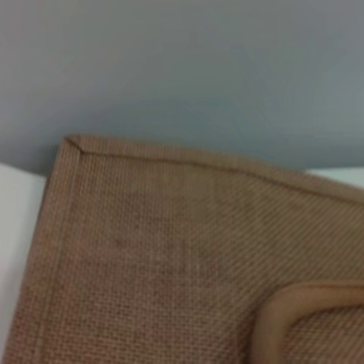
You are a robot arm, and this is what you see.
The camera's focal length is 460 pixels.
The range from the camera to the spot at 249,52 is 37.9 centimetres.
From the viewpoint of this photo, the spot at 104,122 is 40.9 centimetres away.
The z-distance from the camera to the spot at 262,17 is 35.7 centimetres.
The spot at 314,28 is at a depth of 37.2 centimetres.
